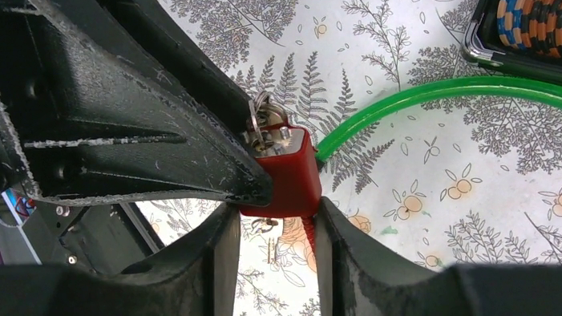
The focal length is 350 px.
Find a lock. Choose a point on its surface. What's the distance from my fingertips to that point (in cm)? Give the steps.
Where the fingertips would meet: pixel (277, 204), depth ≈ 14.9 cm
Lock: pixel (284, 153), depth ≈ 12.1 cm
Ahead = object depth - fingertip depth = 12.1 - 14.9 = -2.8 cm
Right of the fingertips ≈ 0.3 cm
Down from the fingertips ≈ -2.1 cm
Distance = sqrt(ahead^2 + right^2 + down^2) = sqrt((-2.8)^2 + 0.3^2 + (-2.1)^2) = 3.5 cm
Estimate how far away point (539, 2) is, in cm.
19.7
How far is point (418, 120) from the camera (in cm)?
25.6
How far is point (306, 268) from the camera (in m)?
0.283
